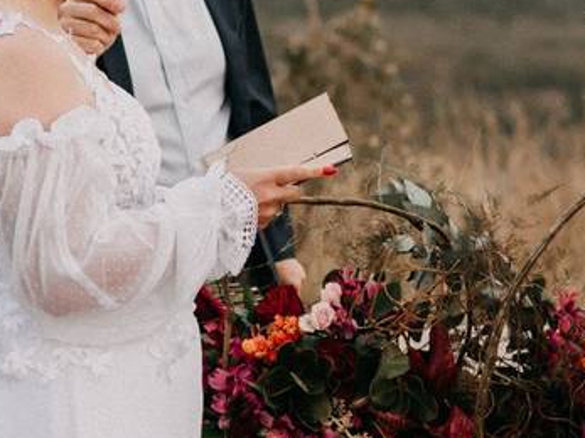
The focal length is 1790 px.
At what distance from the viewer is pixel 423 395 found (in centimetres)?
357

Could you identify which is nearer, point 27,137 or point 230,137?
point 27,137

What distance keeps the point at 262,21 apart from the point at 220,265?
1641 cm

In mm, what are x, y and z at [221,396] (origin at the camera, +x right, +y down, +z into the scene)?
(-142, 358, 3622)

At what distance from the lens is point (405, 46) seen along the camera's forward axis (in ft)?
63.9

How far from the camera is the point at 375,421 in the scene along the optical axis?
3.59m

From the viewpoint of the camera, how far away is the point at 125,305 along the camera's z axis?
2947mm

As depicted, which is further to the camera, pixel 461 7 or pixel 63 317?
pixel 461 7

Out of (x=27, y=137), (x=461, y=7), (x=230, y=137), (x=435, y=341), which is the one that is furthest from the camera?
(x=461, y=7)

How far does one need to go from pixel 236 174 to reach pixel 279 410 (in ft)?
2.22

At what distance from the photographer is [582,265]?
720 centimetres

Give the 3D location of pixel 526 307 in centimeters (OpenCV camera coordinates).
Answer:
(48, 18, 364)

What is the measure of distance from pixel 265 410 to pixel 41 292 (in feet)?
2.96

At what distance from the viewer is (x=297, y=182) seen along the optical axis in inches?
124

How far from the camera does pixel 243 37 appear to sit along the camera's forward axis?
4.38 m

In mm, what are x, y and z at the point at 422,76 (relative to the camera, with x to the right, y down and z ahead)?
(1381, -1515, 18970)

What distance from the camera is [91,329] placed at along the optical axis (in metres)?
2.95

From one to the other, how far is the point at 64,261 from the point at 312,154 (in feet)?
1.97

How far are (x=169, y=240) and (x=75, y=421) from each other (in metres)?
0.33

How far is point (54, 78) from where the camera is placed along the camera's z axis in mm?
2828

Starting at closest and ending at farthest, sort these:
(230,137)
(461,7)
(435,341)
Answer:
(435,341)
(230,137)
(461,7)

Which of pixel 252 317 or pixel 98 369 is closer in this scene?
pixel 98 369

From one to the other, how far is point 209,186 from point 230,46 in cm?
126
